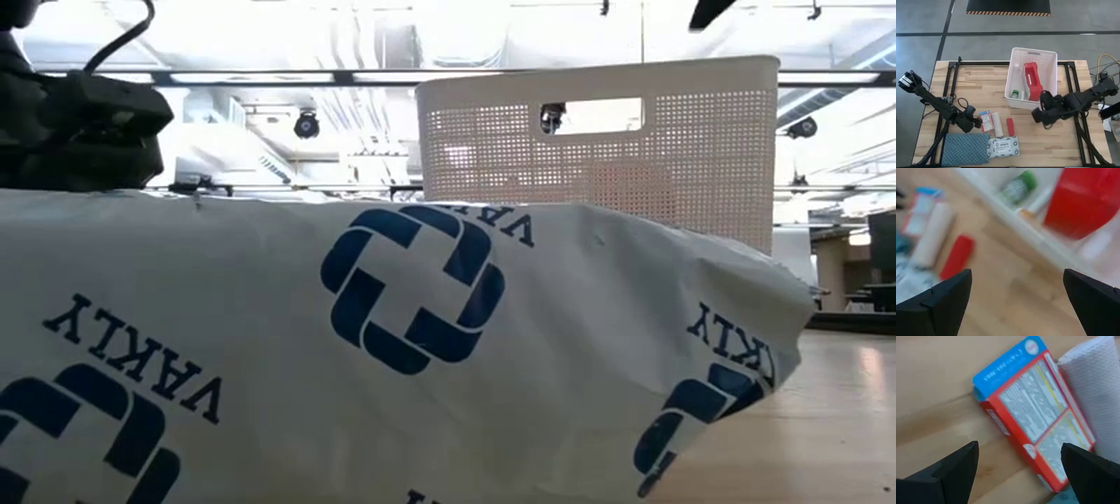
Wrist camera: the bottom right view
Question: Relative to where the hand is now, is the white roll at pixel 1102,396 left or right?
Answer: Right, judging by the image.

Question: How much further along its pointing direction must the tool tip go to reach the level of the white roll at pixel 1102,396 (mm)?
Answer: Looks like 45 millimetres.

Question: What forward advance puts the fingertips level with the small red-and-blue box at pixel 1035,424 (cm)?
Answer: 2.7 centimetres in the pointing direction.

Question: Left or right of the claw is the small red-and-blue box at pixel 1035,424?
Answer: Right, judging by the image.

